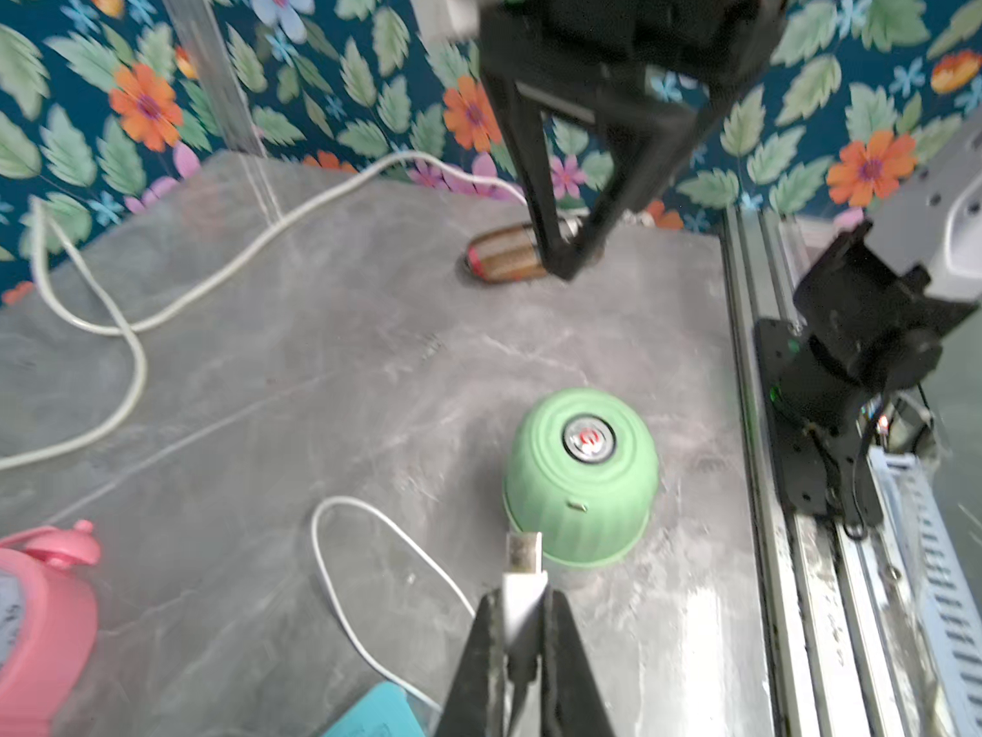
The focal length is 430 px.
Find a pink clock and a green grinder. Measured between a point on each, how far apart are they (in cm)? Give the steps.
Pink clock: pixel (21, 661), depth ≈ 21.9 cm
Green grinder: pixel (581, 472), depth ≈ 22.6 cm
Offset across the image ≈ 29.9 cm
Depth offset = 22.6 - 21.9 = 0.7 cm
Straight-line distance = sqrt(offset across the image^2 + depth offset^2) = sqrt(29.9^2 + 0.7^2) = 29.9 cm
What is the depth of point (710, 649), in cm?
27.7
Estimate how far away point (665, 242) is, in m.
0.563
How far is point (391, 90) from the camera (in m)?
0.567
